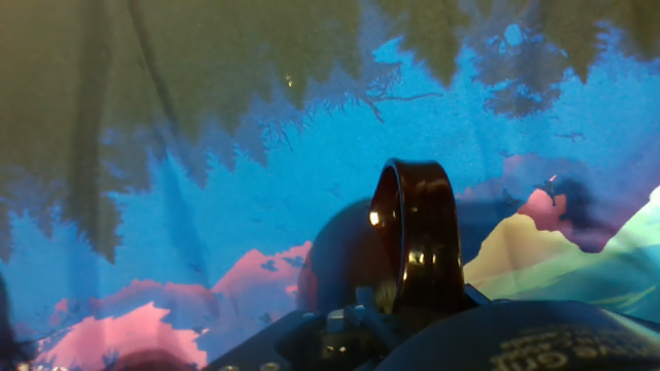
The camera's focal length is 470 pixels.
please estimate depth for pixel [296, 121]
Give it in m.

0.343 m

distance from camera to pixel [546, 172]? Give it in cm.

34.4 cm

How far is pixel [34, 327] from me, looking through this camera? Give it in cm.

36.2 cm

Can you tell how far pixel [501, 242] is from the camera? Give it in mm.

351 mm

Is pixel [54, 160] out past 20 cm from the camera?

Yes

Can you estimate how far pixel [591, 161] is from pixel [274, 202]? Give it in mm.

235 mm

